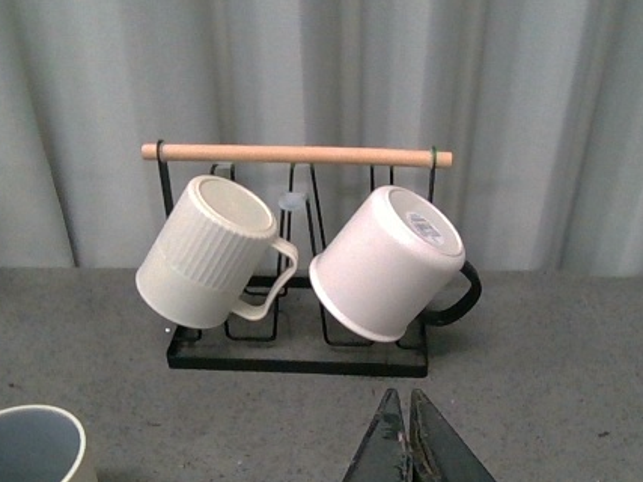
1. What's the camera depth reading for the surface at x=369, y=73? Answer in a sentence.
The z-distance from the camera to the surface at x=369, y=73 is 60 cm.
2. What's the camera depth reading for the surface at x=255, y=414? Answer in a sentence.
The z-distance from the camera to the surface at x=255, y=414 is 47 cm.
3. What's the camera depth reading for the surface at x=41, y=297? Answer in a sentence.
The z-distance from the camera to the surface at x=41, y=297 is 62 cm.
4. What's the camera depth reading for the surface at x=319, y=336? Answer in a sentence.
The z-distance from the camera to the surface at x=319, y=336 is 55 cm.
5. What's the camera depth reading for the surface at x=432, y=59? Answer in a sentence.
The z-distance from the camera to the surface at x=432, y=59 is 56 cm.
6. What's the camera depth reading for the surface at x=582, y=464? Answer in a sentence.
The z-distance from the camera to the surface at x=582, y=464 is 42 cm.
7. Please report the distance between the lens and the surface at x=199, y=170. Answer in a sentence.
By my estimate, the surface at x=199, y=170 is 53 cm from the camera.
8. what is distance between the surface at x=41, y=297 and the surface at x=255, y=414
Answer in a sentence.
Between the surface at x=41, y=297 and the surface at x=255, y=414, the distance is 29 cm.
